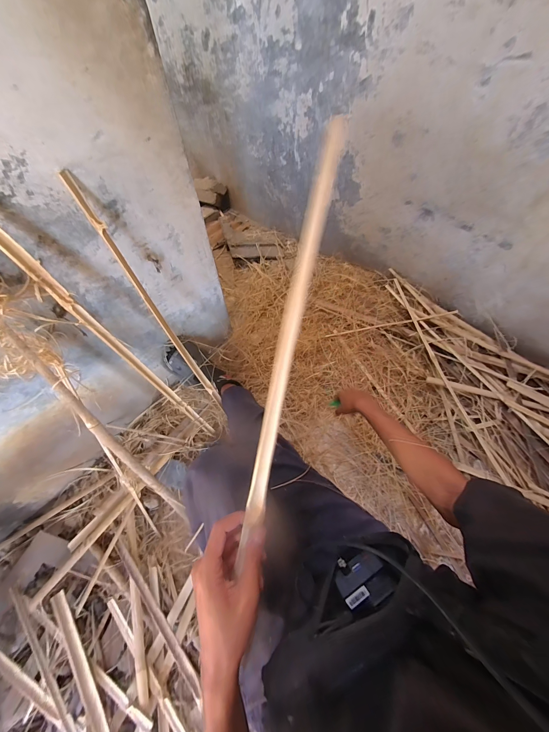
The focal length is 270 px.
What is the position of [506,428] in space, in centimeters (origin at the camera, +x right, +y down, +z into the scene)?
(80.5, 21.7, 95.0)

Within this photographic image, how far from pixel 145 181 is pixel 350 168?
843 mm

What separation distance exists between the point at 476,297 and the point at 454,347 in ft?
0.730

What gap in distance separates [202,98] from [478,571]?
1.954 meters

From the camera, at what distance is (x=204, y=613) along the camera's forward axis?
0.297m

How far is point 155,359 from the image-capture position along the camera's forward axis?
3.016 ft

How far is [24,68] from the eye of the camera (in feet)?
1.263

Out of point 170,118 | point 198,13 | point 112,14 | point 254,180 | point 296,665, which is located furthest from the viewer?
point 254,180

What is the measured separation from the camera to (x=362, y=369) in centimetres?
106.4

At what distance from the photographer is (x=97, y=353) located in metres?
0.747

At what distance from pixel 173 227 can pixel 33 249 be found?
0.304 meters

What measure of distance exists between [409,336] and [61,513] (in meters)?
1.425

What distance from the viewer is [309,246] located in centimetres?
31.2

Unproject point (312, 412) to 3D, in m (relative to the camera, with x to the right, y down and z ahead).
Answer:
(0.138, 0.170, 0.996)

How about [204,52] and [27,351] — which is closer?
[27,351]

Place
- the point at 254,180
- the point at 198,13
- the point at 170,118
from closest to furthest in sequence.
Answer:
the point at 170,118, the point at 198,13, the point at 254,180

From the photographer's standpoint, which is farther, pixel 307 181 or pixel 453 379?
pixel 307 181

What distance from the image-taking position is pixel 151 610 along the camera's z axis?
755 millimetres

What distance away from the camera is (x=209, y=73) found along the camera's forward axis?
47.68 inches

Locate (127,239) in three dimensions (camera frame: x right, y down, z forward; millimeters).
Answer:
(-340, -293, 630)

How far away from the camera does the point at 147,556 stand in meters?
0.836

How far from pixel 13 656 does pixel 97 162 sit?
1.221 m

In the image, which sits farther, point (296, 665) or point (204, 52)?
point (204, 52)
